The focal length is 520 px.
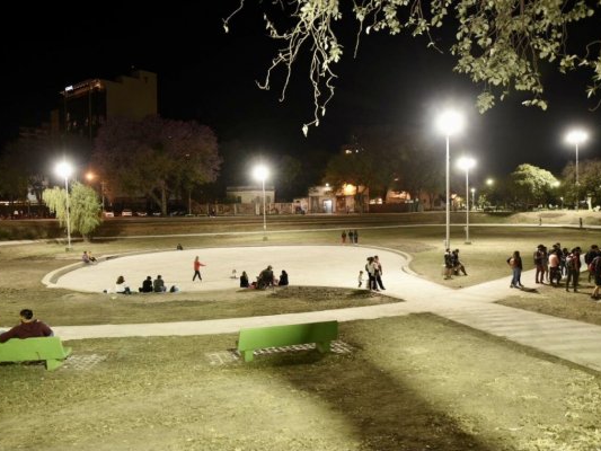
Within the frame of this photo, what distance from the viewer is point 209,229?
61090mm

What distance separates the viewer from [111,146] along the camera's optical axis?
66.8 m

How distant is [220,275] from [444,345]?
17.5 m

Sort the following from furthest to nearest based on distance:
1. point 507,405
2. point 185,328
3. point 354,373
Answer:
point 185,328 > point 354,373 > point 507,405

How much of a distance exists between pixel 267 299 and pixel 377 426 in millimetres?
12152

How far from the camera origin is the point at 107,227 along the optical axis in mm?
57898

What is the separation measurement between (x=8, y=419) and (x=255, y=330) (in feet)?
14.7

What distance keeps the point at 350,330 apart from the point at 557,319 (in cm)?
581

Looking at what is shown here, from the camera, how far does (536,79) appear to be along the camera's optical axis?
8339mm

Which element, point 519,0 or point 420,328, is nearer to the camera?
point 519,0

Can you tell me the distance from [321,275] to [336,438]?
18908 mm

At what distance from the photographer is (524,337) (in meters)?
12.5

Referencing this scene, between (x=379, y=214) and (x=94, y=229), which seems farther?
(x=379, y=214)

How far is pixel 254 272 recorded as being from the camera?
2878 cm

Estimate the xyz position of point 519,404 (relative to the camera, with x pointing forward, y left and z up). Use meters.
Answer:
(8.15, -3.43, -2.80)

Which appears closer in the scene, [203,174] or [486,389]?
[486,389]

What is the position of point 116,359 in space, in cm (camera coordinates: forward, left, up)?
(1123, 396, -288)

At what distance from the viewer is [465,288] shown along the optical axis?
20262 mm

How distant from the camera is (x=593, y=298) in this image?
17.0 meters

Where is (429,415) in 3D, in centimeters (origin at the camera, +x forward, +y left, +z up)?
(779, -192, -284)

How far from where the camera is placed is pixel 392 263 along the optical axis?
30346 mm

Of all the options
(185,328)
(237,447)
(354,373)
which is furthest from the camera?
(185,328)

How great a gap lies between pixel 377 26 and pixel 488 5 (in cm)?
168
